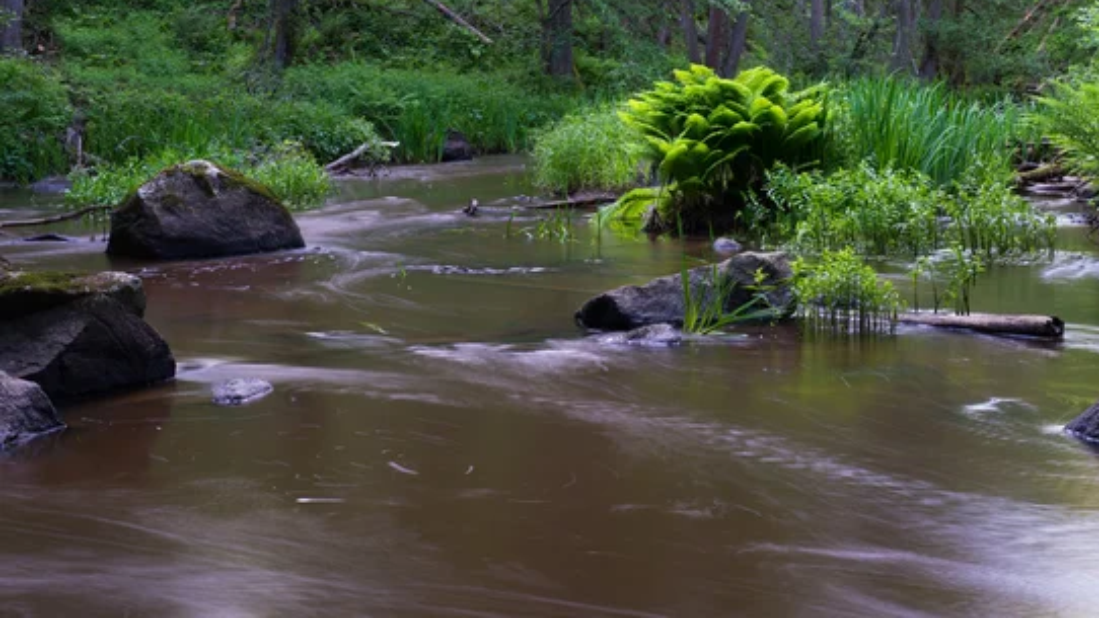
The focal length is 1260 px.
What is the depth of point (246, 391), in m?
5.301
